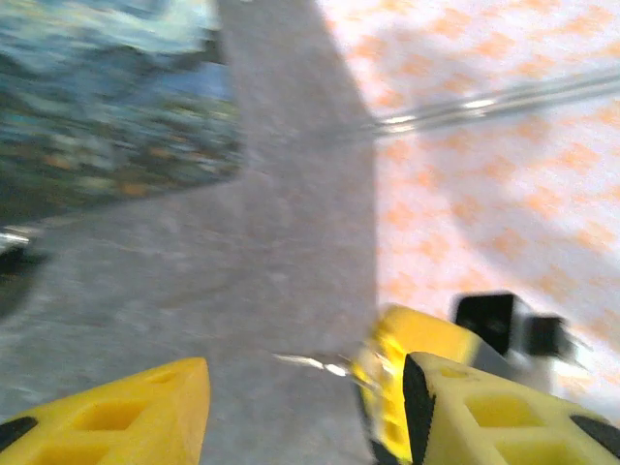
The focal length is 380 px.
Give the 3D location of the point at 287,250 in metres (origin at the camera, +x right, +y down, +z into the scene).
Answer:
(-0.017, 0.016, 0.368)

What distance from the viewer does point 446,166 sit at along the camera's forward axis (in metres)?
0.74

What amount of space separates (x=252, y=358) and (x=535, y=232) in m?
0.57

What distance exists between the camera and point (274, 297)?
33.9cm

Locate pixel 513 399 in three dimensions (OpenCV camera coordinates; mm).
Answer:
(38, 30, 68)

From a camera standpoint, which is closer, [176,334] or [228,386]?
[176,334]

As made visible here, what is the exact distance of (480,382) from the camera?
7.3 centimetres

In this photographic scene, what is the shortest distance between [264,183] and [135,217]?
0.15 meters

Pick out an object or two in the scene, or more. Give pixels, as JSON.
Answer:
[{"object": "key", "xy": [312, 361]}]

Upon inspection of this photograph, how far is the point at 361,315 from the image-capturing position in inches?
22.47

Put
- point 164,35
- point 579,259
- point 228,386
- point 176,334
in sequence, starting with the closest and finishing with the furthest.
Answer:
point 164,35, point 176,334, point 228,386, point 579,259

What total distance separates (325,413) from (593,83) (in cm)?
69.4

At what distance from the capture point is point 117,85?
11.2 cm

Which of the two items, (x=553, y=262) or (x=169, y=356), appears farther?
(x=553, y=262)

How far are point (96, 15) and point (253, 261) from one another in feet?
0.73

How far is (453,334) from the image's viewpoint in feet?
0.51

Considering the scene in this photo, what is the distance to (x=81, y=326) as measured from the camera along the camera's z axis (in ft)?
0.57

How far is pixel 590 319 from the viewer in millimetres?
582
